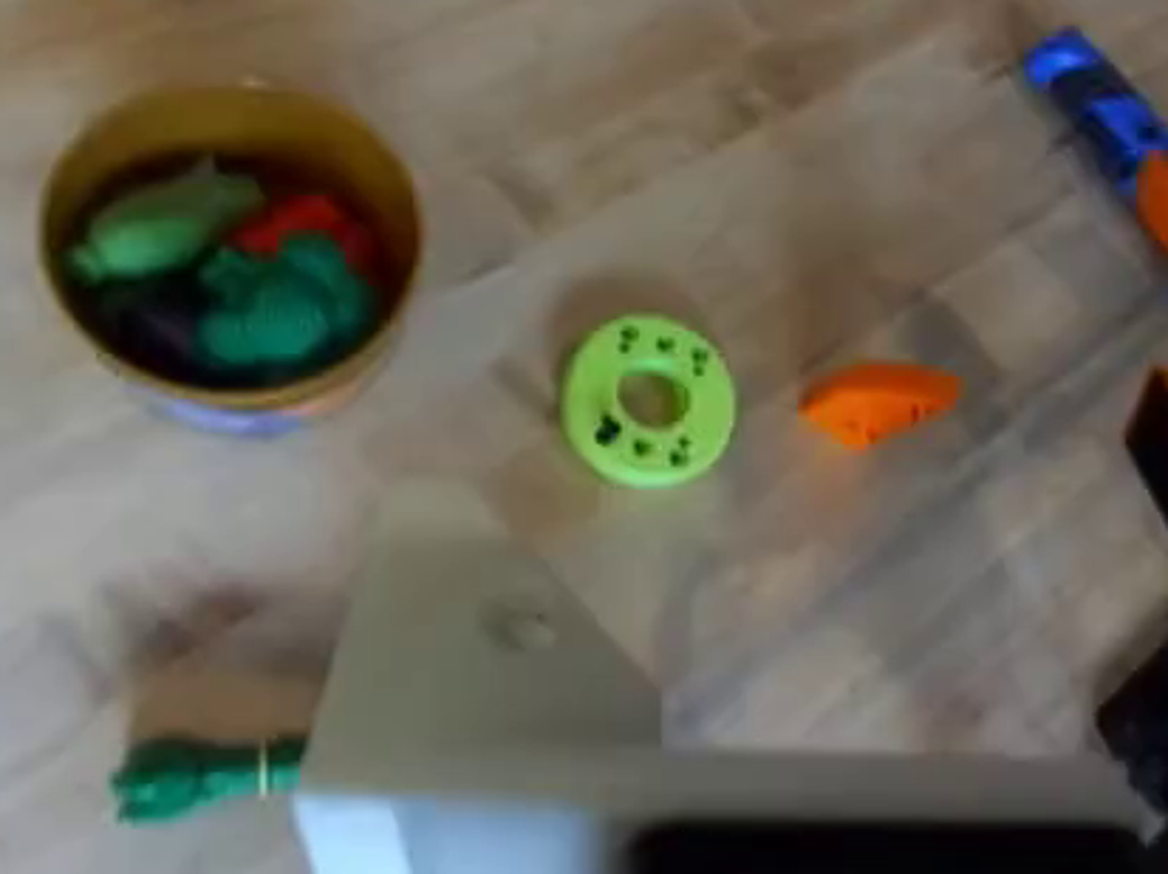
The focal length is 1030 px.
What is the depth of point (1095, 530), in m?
0.598
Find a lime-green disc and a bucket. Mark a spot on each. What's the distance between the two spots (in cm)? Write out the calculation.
Lime-green disc: at (640, 453), depth ≈ 50.7 cm
Bucket: at (255, 128), depth ≈ 44.5 cm
Difference in the image plane ≈ 21.9 cm
Depth difference = 50.7 - 44.5 = 6.2 cm
Straight-line distance = sqrt(difference in the image plane^2 + depth difference^2) = sqrt(21.9^2 + 6.2^2) = 22.8 cm
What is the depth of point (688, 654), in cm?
49.7
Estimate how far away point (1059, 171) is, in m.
0.682
